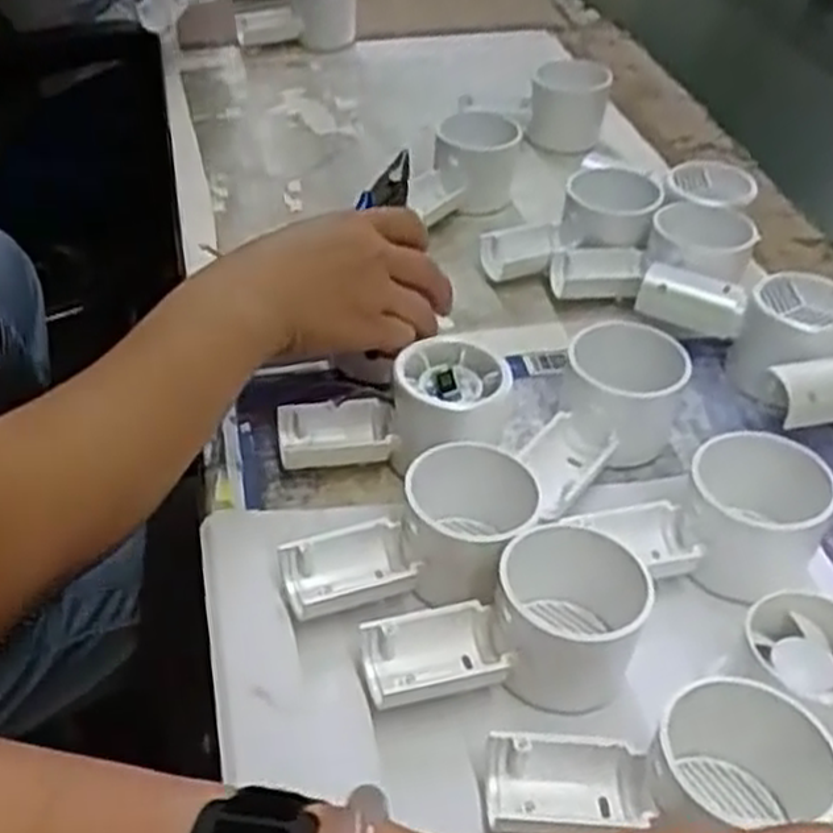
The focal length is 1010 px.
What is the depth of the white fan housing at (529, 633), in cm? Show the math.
Endpoints: (358, 629), (641, 634)
Actual span ≈ 11.6 cm
Apparent span = √((641 − 358)² + (634 − 629)²) = 283 px
Depth = focal length × actual span ÷ apparent span = 1010 × 11.6 ÷ 283 = 41.4 cm
